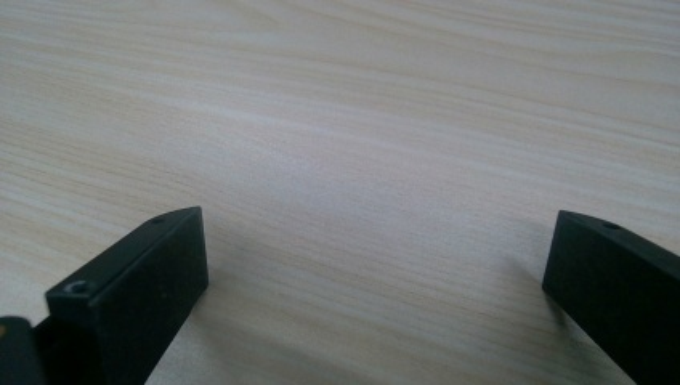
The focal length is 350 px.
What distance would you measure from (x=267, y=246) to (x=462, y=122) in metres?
0.08

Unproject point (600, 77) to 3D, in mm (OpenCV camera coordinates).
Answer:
(99, -43, 131)

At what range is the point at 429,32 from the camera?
0.468 feet

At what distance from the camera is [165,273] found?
0.07 meters

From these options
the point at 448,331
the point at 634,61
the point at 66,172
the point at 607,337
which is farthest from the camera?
the point at 634,61

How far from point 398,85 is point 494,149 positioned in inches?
1.64

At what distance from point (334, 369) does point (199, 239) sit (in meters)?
0.05

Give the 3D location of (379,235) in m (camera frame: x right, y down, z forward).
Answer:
(0.012, 0.013, 0.104)

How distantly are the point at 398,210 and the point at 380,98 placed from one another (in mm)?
45

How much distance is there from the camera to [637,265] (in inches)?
2.36

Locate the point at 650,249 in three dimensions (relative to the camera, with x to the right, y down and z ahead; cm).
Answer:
(5.5, 1.0, 6.2)

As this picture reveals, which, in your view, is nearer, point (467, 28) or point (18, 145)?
point (18, 145)

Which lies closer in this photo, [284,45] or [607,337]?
[607,337]

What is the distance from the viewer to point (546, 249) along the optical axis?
10.1 cm

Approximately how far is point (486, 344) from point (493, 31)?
12.1 centimetres

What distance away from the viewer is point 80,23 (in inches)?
5.76

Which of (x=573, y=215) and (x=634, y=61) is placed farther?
(x=634, y=61)

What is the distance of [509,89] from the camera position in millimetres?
129

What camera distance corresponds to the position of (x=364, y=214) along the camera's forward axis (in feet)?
0.35

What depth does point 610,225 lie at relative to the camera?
0.233 feet

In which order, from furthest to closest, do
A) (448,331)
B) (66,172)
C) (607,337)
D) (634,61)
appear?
(634,61), (66,172), (448,331), (607,337)

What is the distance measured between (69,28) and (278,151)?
4.38 inches

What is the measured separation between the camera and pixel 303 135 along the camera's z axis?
0.394 feet
